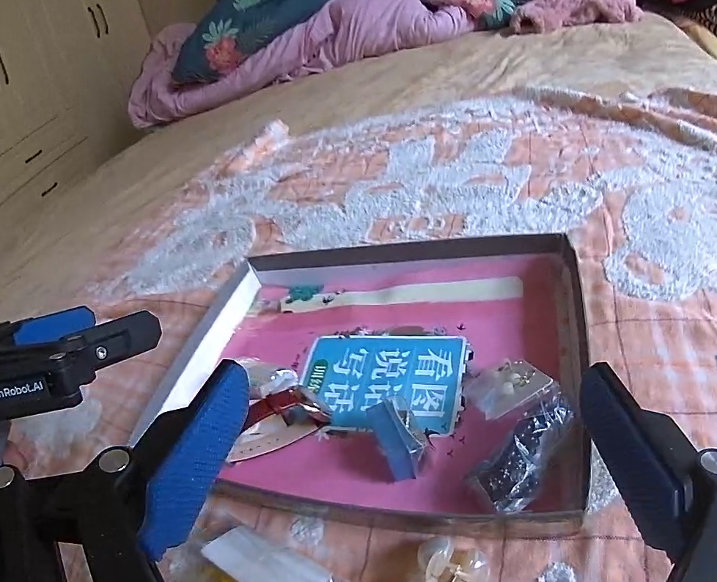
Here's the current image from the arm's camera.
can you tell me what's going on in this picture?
black and blue gripper jaws are held over a bed, around an open shallow box with a pink inside and a few small items in it.
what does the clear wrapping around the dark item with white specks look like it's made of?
thin clear plastic
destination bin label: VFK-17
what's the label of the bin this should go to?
it should go to the bin labelled VFK-17.
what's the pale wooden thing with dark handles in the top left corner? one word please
cabinet
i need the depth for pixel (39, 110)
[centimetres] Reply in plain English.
It's roughly 182.3 centimetres from the lens.
